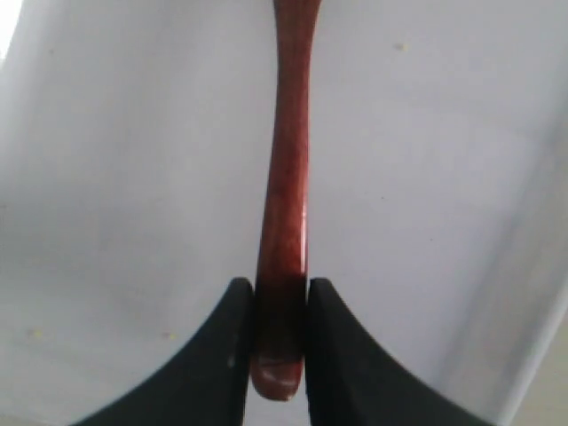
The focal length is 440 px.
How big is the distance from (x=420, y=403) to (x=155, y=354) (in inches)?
4.25

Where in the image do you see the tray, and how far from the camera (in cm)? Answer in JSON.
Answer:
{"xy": [132, 177], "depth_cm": 13.8}

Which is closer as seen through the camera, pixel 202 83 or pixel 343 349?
pixel 343 349

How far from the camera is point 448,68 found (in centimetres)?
13.9

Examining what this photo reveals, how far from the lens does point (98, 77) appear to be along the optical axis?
132mm

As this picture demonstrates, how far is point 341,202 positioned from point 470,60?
0.06m

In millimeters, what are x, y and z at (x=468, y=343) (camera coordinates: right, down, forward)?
(66, 53, 157)

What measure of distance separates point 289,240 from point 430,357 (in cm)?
8.5

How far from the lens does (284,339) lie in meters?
0.10

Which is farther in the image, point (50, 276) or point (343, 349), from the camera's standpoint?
point (50, 276)

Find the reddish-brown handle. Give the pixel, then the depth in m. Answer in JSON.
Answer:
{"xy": [287, 177], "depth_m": 0.111}

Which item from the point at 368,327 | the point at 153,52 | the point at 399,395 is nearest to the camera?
the point at 399,395

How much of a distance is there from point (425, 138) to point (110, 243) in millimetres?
107

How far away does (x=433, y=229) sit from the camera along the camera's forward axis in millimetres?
149

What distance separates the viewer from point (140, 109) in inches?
5.28

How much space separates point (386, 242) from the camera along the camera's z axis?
0.486 ft

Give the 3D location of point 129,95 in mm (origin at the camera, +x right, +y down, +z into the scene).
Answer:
(-46, -30, 133)

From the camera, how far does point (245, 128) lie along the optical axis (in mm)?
138

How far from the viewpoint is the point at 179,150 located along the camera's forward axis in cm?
13.7
